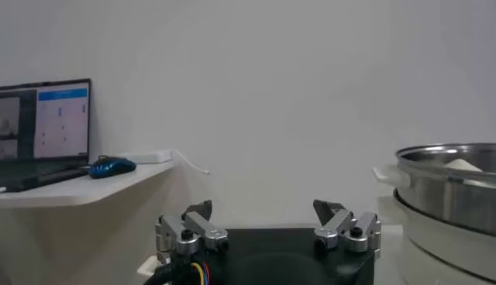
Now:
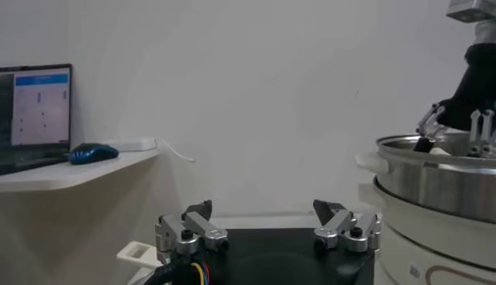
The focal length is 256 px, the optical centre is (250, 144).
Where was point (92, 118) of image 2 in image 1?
[109, 130]
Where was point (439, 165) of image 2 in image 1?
[465, 181]
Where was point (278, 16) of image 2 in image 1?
[291, 28]
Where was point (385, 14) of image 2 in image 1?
[400, 22]
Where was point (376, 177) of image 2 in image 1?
[396, 190]
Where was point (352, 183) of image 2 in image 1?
[369, 194]
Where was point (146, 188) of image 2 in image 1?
[161, 199]
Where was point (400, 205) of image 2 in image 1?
[423, 221]
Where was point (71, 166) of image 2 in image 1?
[91, 180]
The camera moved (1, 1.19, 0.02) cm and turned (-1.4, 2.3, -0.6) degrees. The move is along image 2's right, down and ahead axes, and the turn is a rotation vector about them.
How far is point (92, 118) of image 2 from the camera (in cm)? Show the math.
In image 1: (109, 130)
Lens distortion: small
With the camera's turn undone = (109, 130) rotated by (1.4, -2.3, 0.6) degrees = (95, 122)
Disparity in y = 122 - 118 = 4 px, too small to triangulate
Depth ~ 67.7 cm
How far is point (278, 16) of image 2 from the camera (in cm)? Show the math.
In image 1: (291, 28)
Lens distortion: small
With the camera's turn undone = (291, 28) rotated by (1.4, -2.3, 0.6) degrees = (282, 21)
Disparity in y = 21 - 16 = 5 px, too small to triangulate
Depth ~ 62.5 cm
